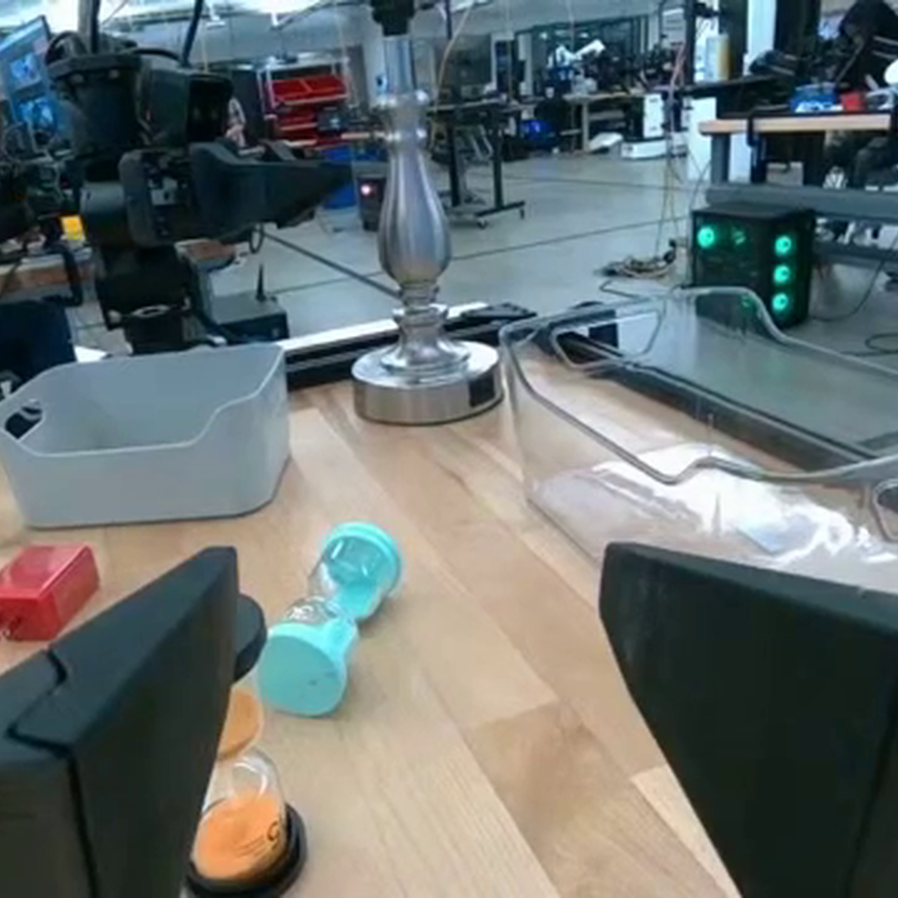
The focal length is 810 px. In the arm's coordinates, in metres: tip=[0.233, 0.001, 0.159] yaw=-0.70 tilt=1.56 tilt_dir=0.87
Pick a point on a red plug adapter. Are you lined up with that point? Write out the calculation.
Red plug adapter: pixel (26, 602)
Where the gripper would land if lowered straight down: below the picture
Gap right in the picture ≈ -0.205 m
Gap up in the picture ≈ 0.272 m
Picture right, in the arm's axes = (cos(yaw), sin(yaw)) = (cos(-0.70), sin(-0.70)) = (0.765, -0.644)
Picture up, in the arm's axes = (-sin(yaw), cos(yaw)) = (0.644, 0.765)
Move = gap right × picture right + gap up × picture up = -0.205 × (0.765, -0.644) + 0.272 × (0.644, 0.765) = (0.018, 0.340) m
Goal = tip + move = (0.233, 0.001) + (0.018, 0.340) = (0.251, 0.341) m
Length of the move = √(0.018² + 0.340²) = 0.340 m
Lined up (within 0.02 m)? 0.340 ≥ 0.02, so no
